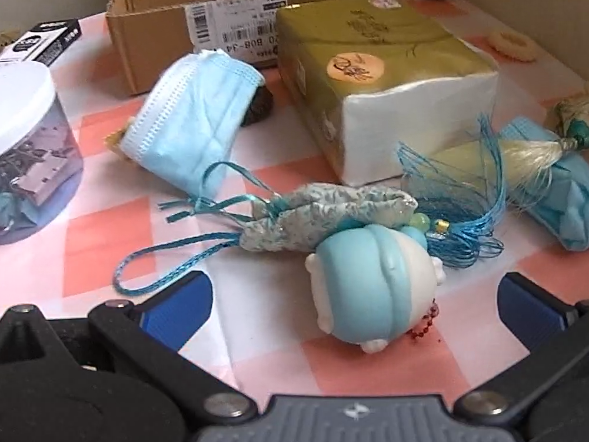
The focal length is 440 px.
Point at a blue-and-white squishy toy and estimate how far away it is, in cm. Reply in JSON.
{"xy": [376, 295], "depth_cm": 14.9}
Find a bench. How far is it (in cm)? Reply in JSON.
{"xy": [37, 265], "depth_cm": 19.1}
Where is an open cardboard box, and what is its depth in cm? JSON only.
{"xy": [243, 6], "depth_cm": 29.5}
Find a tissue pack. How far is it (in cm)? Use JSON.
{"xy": [390, 77], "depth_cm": 21.7}
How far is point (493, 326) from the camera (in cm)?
17.8
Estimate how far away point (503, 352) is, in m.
0.168
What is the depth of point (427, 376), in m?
0.160
